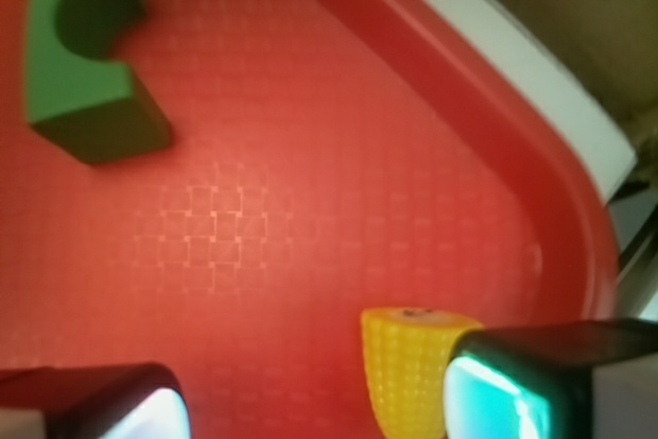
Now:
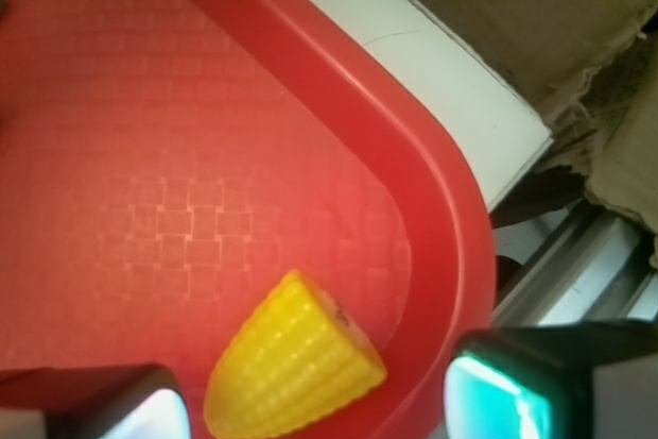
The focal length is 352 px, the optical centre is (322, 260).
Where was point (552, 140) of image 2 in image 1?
[636, 160]
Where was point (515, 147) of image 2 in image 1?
[610, 166]
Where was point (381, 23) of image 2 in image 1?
[498, 51]
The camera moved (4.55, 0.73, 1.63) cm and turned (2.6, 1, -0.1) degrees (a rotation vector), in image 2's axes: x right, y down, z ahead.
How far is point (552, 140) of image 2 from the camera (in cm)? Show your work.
Same point in image 1: (636, 160)
Lens distortion: too large to triangulate
Estimated depth ≈ 11.7 cm
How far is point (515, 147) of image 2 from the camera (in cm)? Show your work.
Same point in image 1: (610, 166)
Lens distortion: too large to triangulate
Estimated depth ≈ 11.5 cm
